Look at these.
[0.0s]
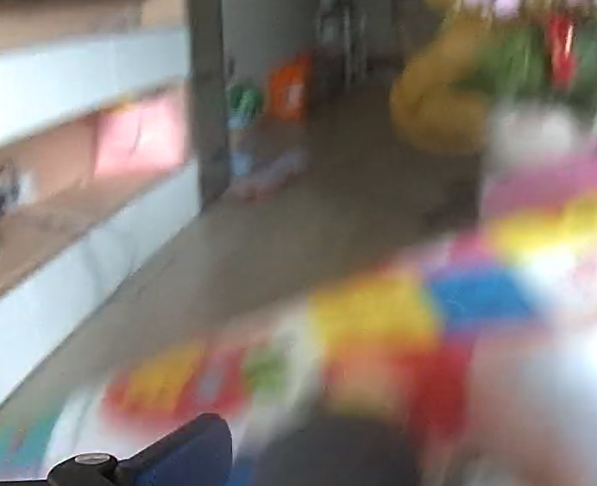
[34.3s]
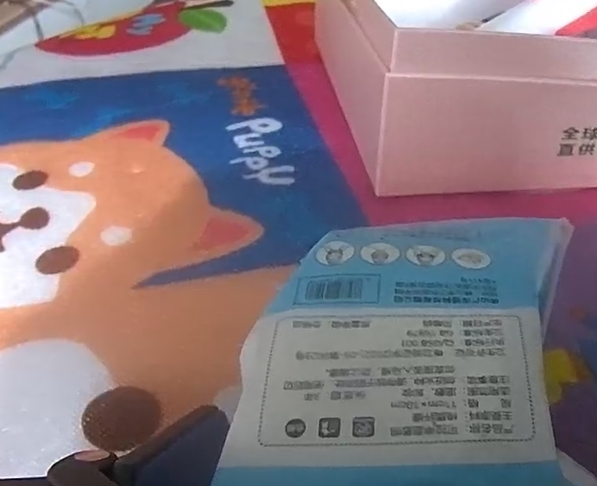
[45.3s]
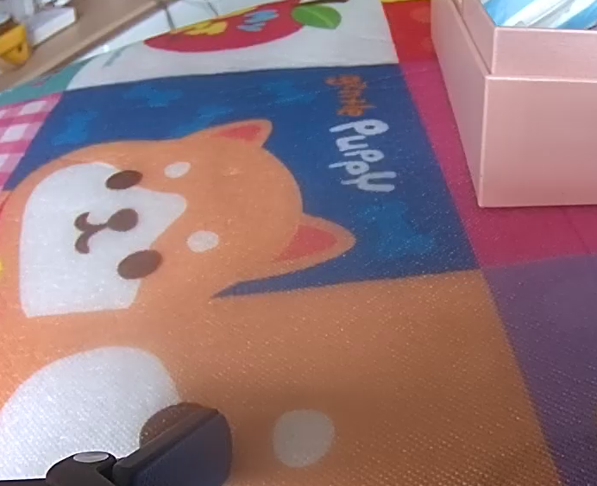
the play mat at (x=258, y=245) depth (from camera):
0.7 feet
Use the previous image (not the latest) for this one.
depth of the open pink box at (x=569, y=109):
0.8 feet
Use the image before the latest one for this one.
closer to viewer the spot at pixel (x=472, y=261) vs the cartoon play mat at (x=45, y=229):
The spot at pixel (x=472, y=261)
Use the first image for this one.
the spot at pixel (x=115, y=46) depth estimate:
6.0 feet
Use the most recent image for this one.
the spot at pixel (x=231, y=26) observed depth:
1.3 feet
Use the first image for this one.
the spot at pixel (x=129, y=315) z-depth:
5.6 feet
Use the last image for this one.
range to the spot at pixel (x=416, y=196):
0.8 feet
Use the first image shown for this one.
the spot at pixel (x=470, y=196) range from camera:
8.1 feet
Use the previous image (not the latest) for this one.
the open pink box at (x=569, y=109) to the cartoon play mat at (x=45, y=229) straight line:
0.7 feet
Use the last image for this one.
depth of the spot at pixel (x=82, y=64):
1.3 feet
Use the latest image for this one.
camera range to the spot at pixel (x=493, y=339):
0.6 feet
